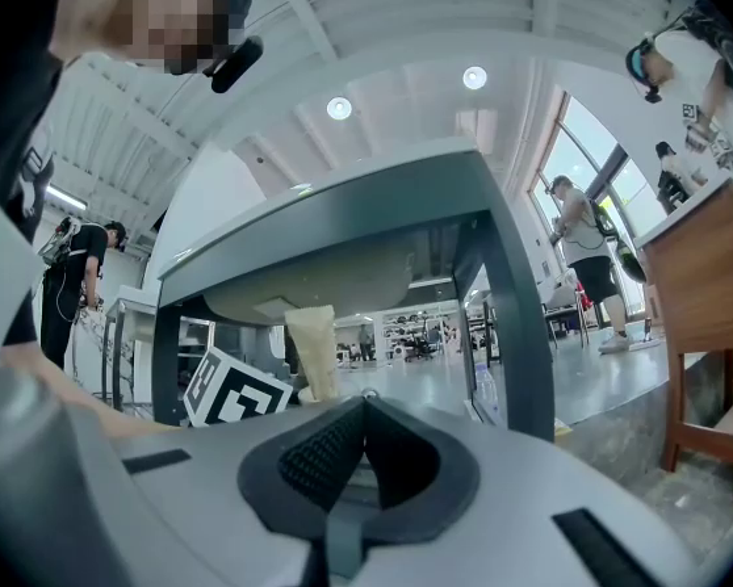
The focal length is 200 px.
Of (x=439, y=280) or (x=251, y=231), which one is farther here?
(x=439, y=280)

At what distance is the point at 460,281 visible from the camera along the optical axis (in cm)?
40.3

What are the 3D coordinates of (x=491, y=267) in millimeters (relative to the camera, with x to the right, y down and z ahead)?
(114, -25, 163)

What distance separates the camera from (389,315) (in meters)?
6.504

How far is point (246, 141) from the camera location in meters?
4.278

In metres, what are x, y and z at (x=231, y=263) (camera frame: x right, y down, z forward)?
(-0.185, -0.043, 0.243)

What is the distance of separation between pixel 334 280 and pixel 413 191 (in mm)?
168

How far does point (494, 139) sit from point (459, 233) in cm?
632.5

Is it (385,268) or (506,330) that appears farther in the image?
(385,268)

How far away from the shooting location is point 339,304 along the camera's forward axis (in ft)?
1.201

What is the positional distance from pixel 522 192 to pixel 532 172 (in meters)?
0.828

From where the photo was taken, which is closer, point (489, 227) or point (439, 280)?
point (489, 227)

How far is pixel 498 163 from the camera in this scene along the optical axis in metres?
4.723

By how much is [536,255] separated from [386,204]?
6887 millimetres

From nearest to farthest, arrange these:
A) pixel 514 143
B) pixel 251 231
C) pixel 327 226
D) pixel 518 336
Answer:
pixel 518 336 < pixel 327 226 < pixel 251 231 < pixel 514 143

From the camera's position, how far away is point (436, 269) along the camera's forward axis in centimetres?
46.4

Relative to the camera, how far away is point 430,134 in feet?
15.130

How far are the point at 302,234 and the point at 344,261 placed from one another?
7.3 centimetres

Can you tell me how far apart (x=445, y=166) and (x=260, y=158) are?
7058 mm

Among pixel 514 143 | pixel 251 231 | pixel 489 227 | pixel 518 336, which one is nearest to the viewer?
pixel 518 336

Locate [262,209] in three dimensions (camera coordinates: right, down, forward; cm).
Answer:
(-14.3, -11.6, 24.5)

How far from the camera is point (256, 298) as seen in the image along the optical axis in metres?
0.328

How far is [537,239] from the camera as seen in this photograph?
14.947ft
